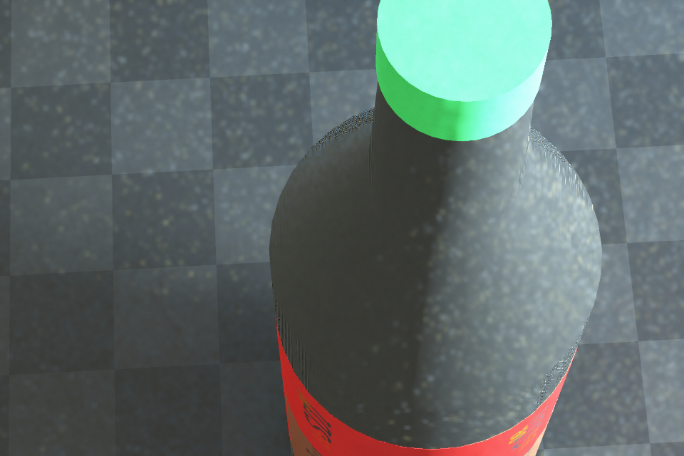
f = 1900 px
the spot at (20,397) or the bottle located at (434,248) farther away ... The spot at (20,397).
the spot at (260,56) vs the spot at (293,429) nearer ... The spot at (293,429).
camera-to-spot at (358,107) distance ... 650 millimetres.
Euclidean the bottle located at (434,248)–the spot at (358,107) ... 271 millimetres.
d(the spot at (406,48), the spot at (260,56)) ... 336 millimetres.
